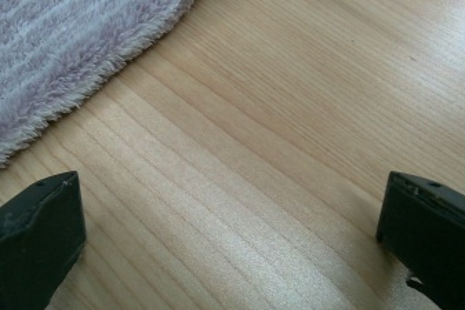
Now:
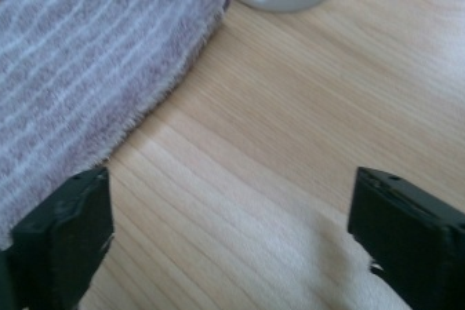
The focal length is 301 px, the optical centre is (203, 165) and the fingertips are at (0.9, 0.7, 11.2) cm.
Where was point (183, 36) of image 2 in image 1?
out of view
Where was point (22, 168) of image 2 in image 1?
out of view
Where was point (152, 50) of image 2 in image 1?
out of view
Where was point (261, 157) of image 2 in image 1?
[262, 118]
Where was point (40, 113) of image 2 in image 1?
out of view
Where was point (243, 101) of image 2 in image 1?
[243, 57]
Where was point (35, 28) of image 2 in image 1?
out of view
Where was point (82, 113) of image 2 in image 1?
[48, 49]
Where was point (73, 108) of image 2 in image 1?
[38, 44]
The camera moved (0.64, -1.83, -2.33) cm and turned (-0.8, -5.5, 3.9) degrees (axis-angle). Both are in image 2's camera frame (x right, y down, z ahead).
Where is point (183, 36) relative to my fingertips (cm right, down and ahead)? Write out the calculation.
Same point in image 1: out of view, so can't triangulate
Estimated depth ≈ 15.1 cm
Right of the camera = (x - centre x) · depth / focal length = (183 - 203) · 15.1 / 301 = -1.0 cm
Down from the camera = (y - centre y) · depth / focal length = (36 - 165) · 15.1 / 301 = -6.5 cm
From the fingertips = (right, down, depth) - fingertips = (-1.0, -6.5, 15.1) - (0.9, 0.7, 11.2) = (-1.9, -7.2, 3.9) cm
Would closing now pinch that exact spot? no
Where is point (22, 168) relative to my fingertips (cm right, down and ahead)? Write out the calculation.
Same point in image 1: out of view, so can't triangulate
Estimated depth ≈ 14.0 cm
Right of the camera = (x - centre x) · depth / focal length = (22 - 203) · 14.0 / 301 = -8.4 cm
Down from the camera = (y - centre y) · depth / focal length = (168 - 165) · 14.0 / 301 = 0.1 cm
From the fingertips = (right, down, depth) - fingertips = (-8.4, 0.1, 14.0) - (0.9, 0.7, 11.2) = (-9.3, -0.6, 2.8) cm
Would closing now pinch that exact spot? no
